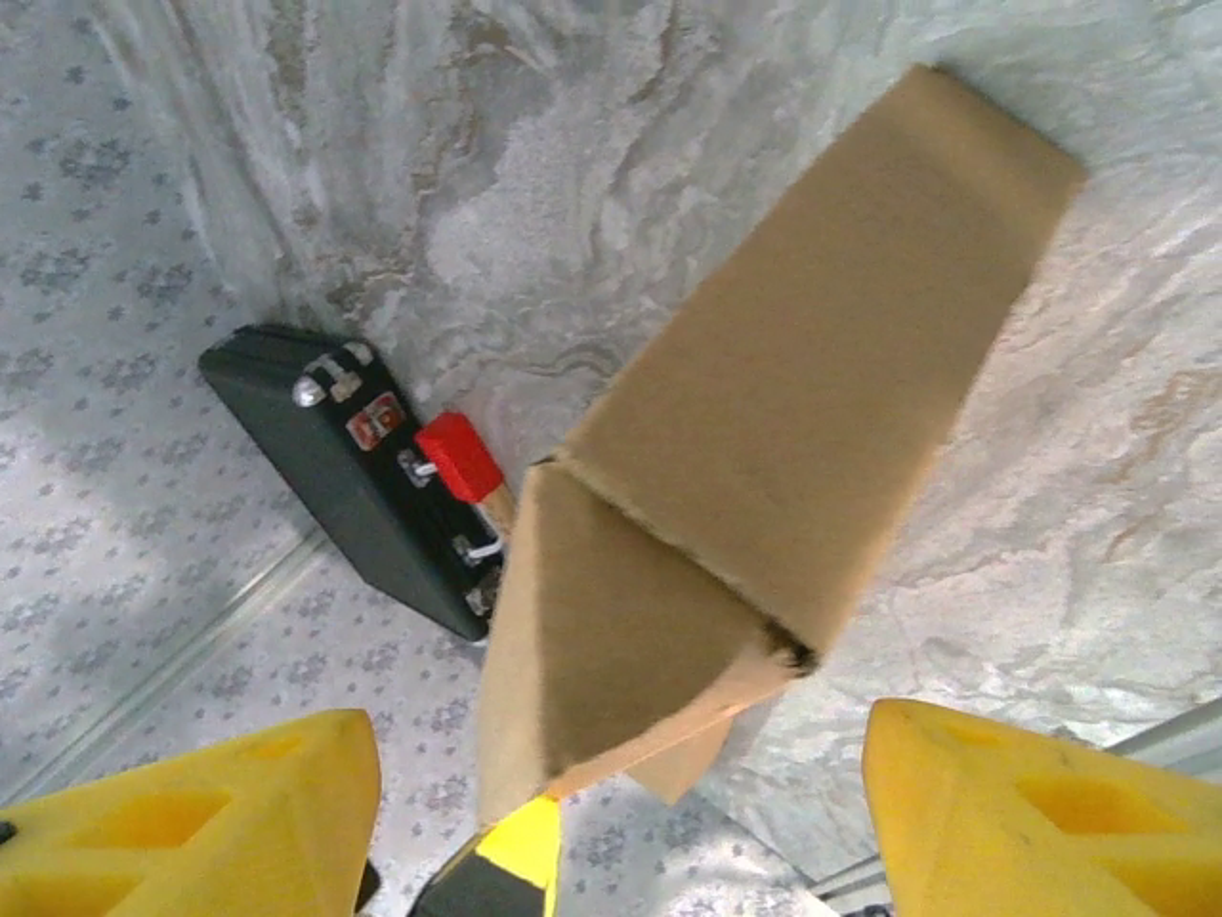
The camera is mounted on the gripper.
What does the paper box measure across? ~5 cm
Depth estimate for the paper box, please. ~12 cm
